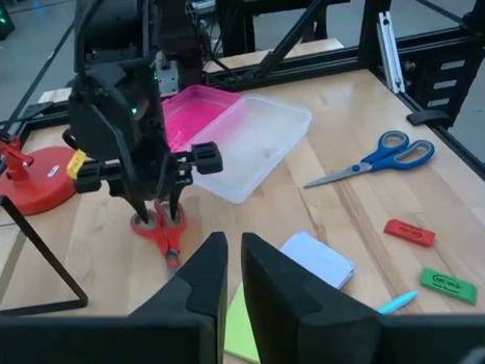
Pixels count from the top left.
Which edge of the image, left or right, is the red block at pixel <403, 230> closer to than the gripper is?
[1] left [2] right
[2] right
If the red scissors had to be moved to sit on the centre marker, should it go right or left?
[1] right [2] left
[1] right
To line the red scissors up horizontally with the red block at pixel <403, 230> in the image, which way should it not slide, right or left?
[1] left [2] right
[1] left
